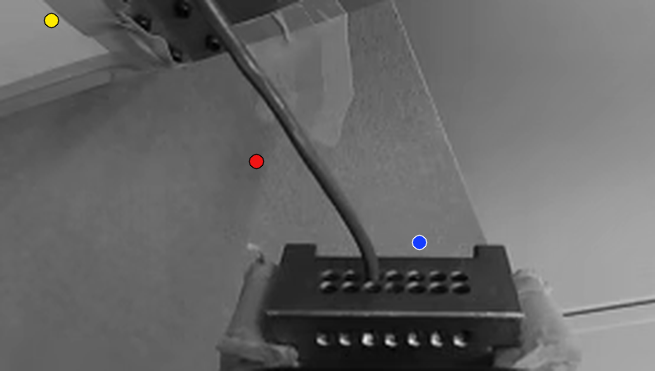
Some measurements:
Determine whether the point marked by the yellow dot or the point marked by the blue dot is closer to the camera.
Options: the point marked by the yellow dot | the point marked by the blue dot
the point marked by the yellow dot
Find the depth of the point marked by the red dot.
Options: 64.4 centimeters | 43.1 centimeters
64.4 centimeters
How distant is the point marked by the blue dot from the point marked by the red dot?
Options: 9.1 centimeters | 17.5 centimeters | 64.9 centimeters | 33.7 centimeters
17.5 centimeters
